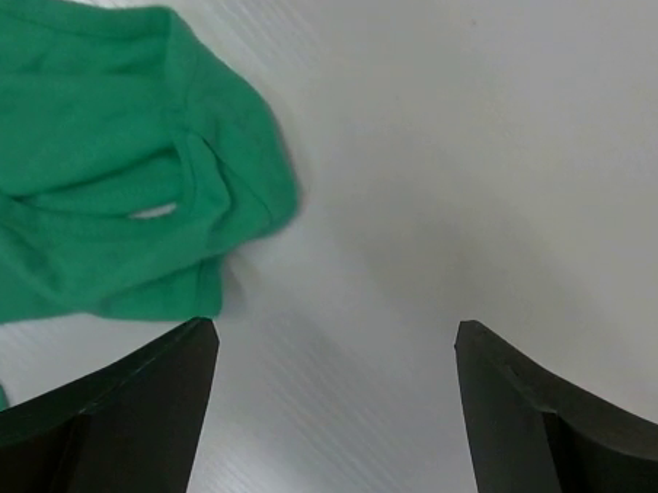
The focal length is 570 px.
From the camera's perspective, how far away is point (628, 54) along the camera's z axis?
0.235 metres

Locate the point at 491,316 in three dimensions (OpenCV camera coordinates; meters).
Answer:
(0.072, 0.031, 0.249)

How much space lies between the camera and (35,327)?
22.7cm

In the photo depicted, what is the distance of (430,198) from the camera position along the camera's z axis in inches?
9.29

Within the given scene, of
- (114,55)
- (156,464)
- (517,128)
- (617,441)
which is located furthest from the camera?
(517,128)

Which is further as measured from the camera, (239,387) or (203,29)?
(239,387)

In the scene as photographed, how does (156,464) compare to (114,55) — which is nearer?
(156,464)

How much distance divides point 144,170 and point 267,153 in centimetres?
4.5

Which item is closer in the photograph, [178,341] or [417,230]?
[178,341]

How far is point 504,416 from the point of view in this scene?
9.9 cm

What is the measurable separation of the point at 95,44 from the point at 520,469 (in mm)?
196

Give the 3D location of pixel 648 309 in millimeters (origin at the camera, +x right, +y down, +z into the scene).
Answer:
(150, 29, 258)

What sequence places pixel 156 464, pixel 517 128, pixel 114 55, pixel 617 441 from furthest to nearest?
pixel 517 128 → pixel 114 55 → pixel 156 464 → pixel 617 441

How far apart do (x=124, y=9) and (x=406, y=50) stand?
105mm

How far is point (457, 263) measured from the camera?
0.243 m

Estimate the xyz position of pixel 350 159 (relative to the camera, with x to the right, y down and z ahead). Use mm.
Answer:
(9, -35, 229)

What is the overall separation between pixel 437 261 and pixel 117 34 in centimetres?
15.0

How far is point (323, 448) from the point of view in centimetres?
25.1

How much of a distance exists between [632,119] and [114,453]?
0.240m

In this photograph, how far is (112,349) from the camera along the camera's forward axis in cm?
23.2

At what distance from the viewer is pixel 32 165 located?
20.5cm

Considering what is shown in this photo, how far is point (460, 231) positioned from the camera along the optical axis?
0.240 m

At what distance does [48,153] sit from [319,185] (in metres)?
0.098
